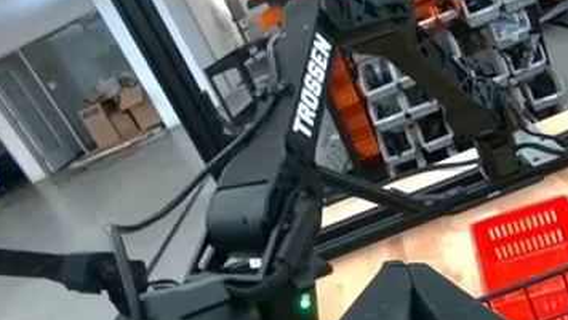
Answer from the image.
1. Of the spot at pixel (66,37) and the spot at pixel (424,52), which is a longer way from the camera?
the spot at pixel (66,37)
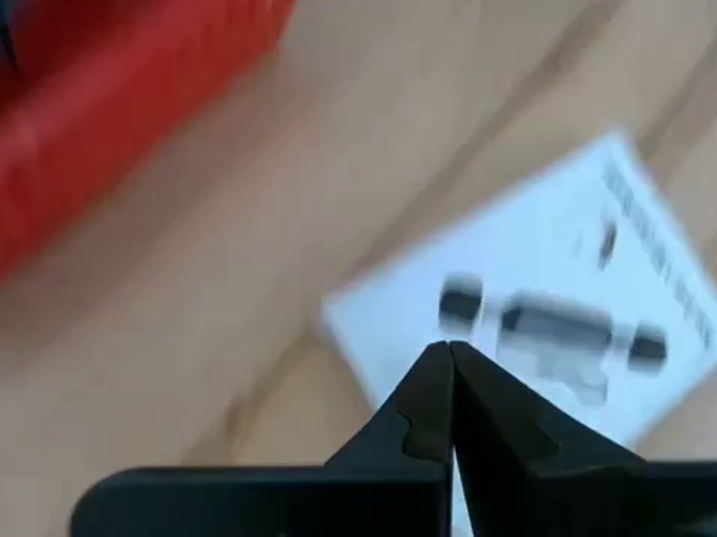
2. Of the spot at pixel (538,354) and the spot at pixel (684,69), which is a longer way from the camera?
the spot at pixel (684,69)
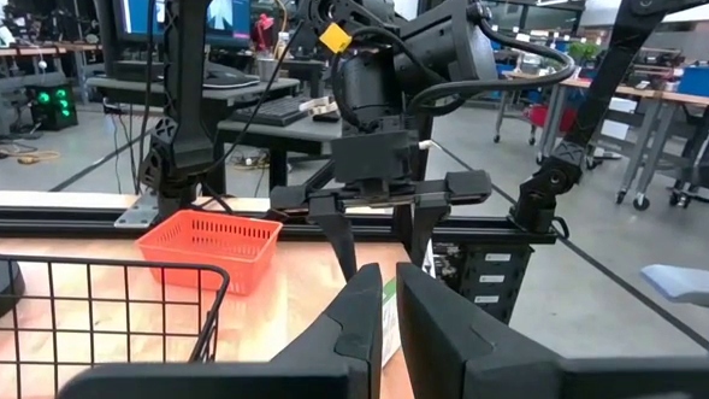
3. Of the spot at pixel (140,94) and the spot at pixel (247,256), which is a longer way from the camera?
the spot at pixel (140,94)
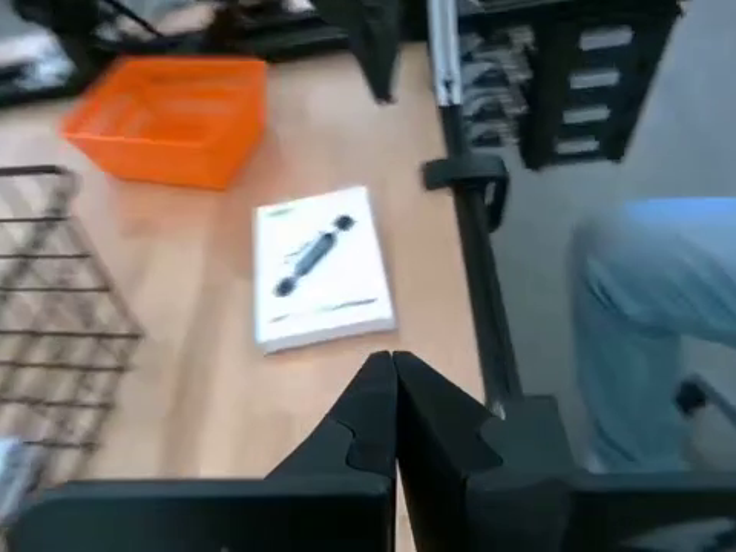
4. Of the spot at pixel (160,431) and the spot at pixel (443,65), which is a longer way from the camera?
the spot at pixel (443,65)
